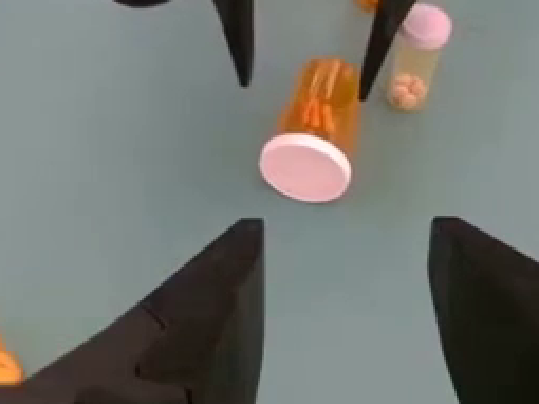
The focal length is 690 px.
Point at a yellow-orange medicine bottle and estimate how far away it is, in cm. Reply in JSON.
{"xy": [311, 147], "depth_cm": 32.3}
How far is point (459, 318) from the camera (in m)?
0.092
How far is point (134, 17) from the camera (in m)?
0.429
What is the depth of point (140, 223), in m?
0.343
